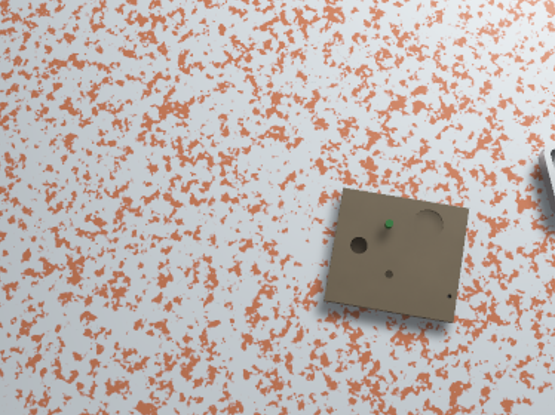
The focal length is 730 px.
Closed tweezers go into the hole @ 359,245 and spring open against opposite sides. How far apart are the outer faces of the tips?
around 0.7 inches
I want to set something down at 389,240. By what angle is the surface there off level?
around 0 degrees
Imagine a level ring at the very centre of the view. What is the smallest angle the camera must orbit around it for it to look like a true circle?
around 12 degrees
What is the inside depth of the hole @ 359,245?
around 0.4 inches
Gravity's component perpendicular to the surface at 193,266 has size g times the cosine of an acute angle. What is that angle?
around 0 degrees
